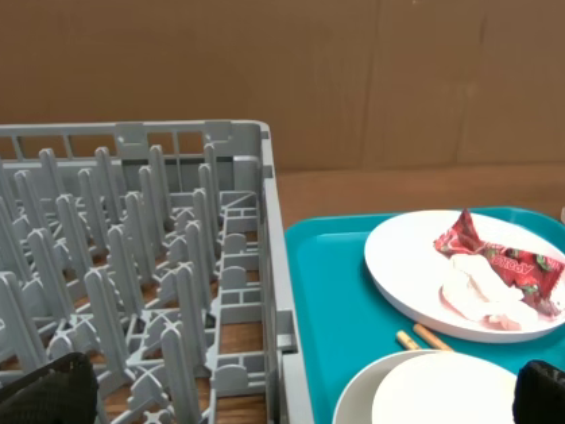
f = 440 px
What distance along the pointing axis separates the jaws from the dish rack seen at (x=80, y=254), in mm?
243 mm

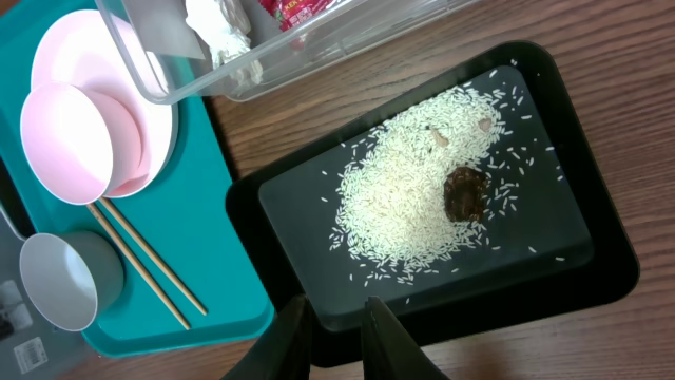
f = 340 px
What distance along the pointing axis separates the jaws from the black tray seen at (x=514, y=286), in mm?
149 mm

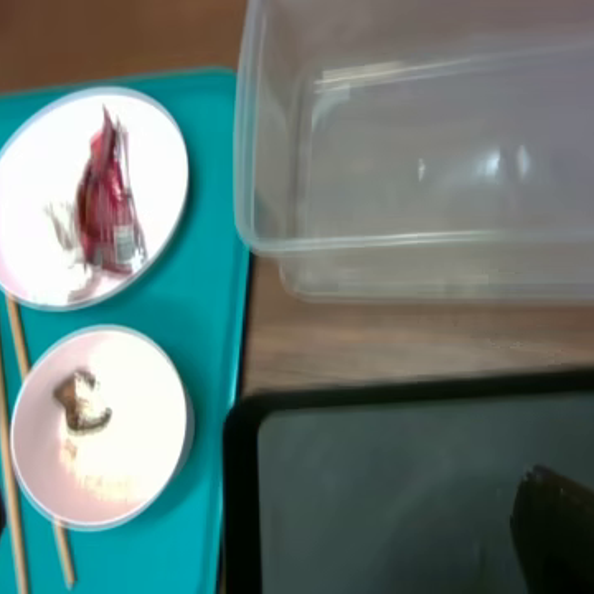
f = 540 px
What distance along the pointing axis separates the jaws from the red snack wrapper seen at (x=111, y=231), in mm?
312 mm

